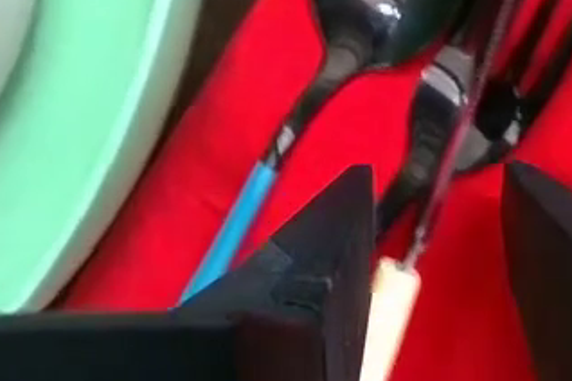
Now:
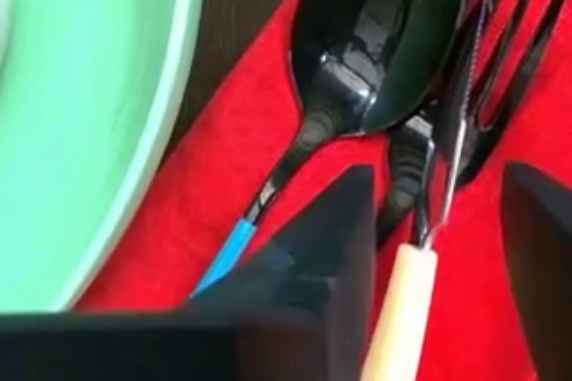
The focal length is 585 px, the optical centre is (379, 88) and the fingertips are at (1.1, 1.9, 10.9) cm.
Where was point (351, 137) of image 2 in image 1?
[378, 70]
